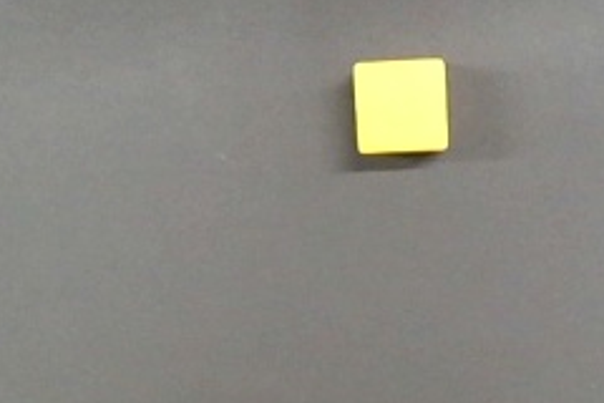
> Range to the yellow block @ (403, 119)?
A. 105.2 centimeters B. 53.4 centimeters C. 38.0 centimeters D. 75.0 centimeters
B
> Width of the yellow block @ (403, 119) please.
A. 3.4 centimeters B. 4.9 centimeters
B
